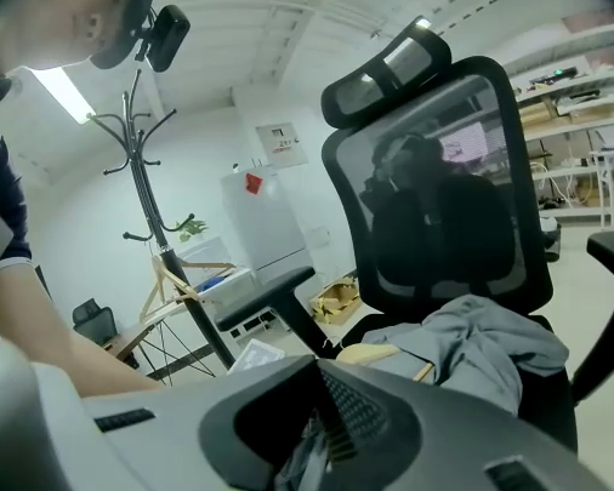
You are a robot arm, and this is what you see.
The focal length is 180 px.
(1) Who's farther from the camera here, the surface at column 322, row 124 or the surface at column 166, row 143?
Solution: Probably the surface at column 322, row 124.
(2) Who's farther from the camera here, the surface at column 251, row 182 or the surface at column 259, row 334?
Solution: Probably the surface at column 259, row 334.
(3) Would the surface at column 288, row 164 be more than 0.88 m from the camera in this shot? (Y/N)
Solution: Y.
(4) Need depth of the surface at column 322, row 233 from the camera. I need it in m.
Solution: About 2.12 m.
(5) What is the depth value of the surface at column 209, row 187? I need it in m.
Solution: Looks like 1.84 m.
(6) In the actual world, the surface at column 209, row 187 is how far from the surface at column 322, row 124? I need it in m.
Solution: Around 1.67 m.
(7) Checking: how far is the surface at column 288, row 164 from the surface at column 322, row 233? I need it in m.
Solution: Roughly 0.88 m in a straight line.
